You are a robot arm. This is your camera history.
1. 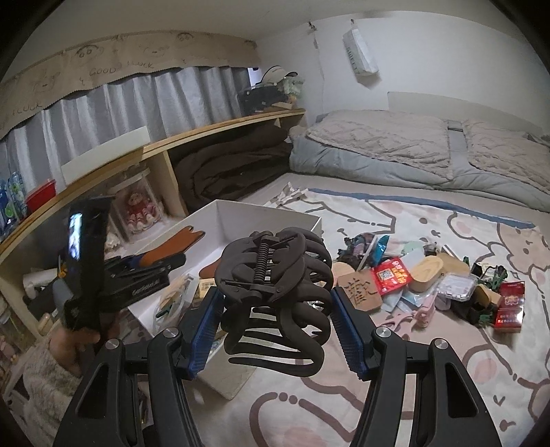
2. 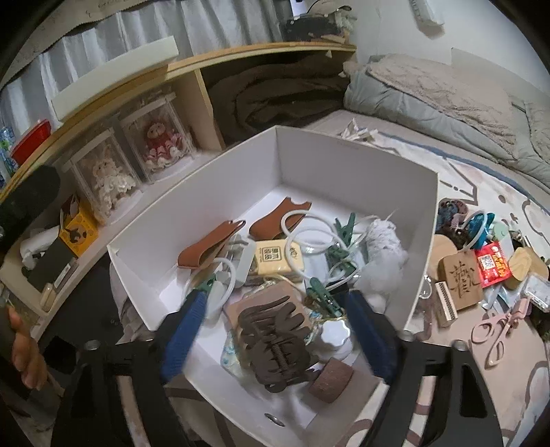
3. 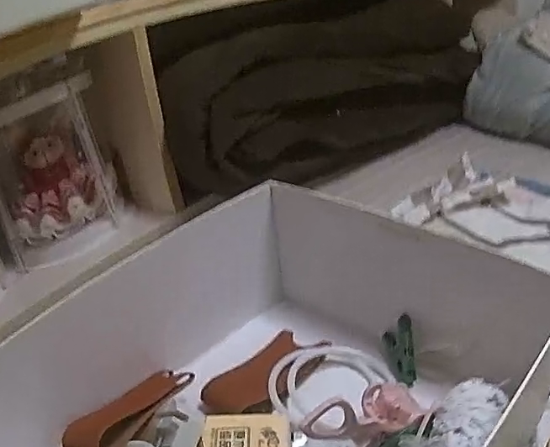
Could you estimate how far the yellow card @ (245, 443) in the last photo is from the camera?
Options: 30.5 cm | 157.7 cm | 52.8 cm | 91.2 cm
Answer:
30.5 cm
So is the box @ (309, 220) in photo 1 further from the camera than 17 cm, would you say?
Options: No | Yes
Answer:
Yes
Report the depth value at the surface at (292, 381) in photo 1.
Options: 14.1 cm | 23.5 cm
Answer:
23.5 cm
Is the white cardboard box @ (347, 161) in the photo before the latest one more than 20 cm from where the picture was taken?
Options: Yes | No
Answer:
Yes
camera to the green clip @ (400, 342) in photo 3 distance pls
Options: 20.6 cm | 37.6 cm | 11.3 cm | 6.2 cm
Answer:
37.6 cm
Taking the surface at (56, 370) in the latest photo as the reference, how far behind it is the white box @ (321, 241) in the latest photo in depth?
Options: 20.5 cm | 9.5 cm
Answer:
9.5 cm
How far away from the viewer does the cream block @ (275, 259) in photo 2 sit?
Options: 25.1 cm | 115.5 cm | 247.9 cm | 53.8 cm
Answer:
25.1 cm
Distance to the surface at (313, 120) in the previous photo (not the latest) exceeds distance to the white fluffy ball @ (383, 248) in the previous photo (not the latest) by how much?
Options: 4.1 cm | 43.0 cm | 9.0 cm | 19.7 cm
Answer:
43.0 cm
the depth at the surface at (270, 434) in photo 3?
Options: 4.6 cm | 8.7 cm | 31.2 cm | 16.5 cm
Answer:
31.2 cm
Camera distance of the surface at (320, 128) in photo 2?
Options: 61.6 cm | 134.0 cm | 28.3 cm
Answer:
61.6 cm
